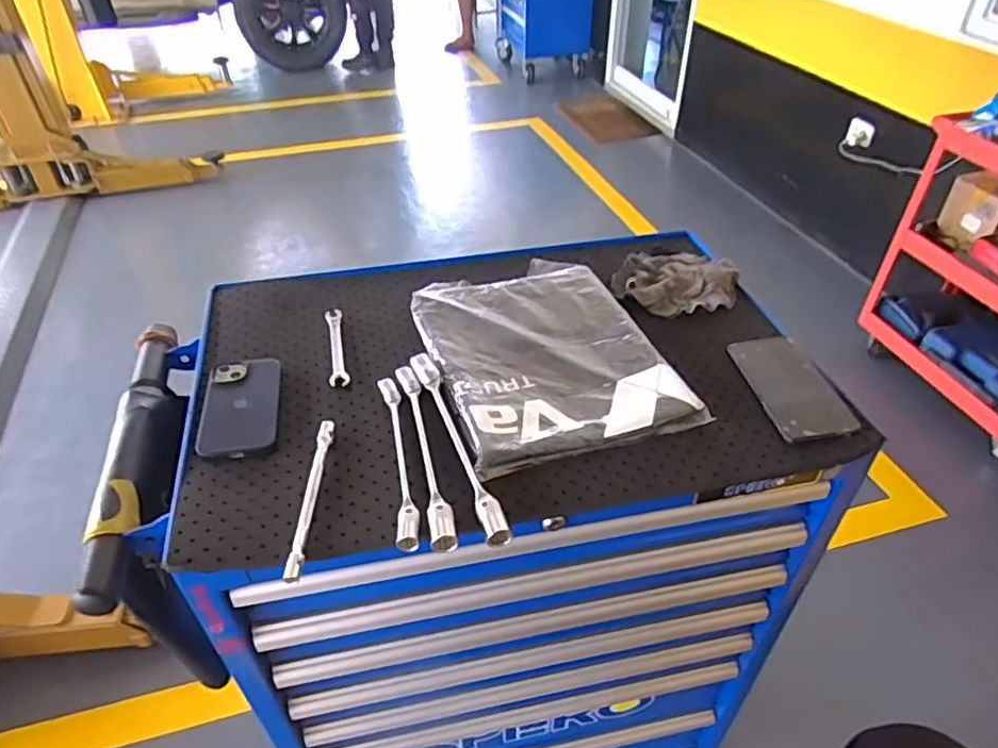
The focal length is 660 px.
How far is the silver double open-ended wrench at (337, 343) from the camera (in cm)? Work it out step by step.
Opposite edges: (335, 308), (340, 389)
Actual size across the line of sight ≈ 9.4 cm
Apparent size = √((340 − 335)² + (389 − 308)²) = 81 px
Distance from the camera = focal length × actual size ÷ apparent size = 660 × 9.4 ÷ 81 = 76.6 cm
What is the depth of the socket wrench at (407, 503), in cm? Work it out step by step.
Opposite edges: (389, 377), (411, 551)
Actual size across the line of sight ≈ 16.8 cm
Apparent size = √((411 − 389)² + (551 − 377)²) = 175 px
Distance from the camera = focal length × actual size ÷ apparent size = 660 × 16.8 ÷ 175 = 63.4 cm
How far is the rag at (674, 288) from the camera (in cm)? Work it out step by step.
Opposite edges: (610, 284), (738, 284)
Actual size across the line of sight ≈ 16.6 cm
Apparent size = 738 − 610 = 128 px
Distance from the camera = focal length × actual size ÷ apparent size = 660 × 16.6 ÷ 128 = 85.6 cm
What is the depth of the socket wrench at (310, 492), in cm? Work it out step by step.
Opposite edges: (329, 419), (290, 583)
Actual size across the line of sight ≈ 15.4 cm
Apparent size = √((329 − 290)² + (583 − 419)²) = 169 px
Distance from the camera = focal length × actual size ÷ apparent size = 660 × 15.4 ÷ 169 = 60.1 cm
